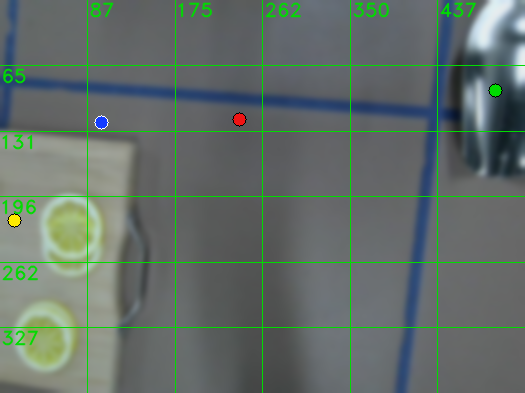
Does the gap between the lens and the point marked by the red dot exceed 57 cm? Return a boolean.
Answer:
false
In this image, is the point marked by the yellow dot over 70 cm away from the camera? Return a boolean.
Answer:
false
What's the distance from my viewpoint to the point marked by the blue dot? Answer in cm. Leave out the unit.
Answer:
35.6
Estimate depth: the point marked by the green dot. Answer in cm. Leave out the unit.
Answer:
29.4
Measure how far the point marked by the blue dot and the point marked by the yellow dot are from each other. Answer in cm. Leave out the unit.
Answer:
12.1
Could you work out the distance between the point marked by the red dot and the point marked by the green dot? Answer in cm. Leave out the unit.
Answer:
20.8
